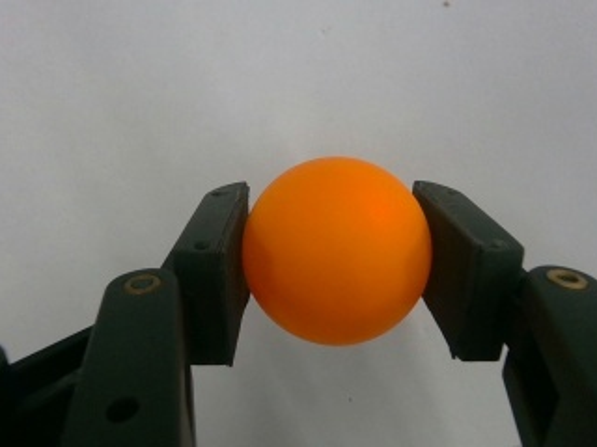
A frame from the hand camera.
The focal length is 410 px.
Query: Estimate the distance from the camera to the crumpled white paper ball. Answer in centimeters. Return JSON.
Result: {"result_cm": null}
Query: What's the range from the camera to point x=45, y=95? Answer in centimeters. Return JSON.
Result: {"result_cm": 15.9}
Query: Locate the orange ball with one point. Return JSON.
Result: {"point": [336, 250]}
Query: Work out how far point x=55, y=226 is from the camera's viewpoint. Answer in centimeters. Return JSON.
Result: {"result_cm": 15.5}
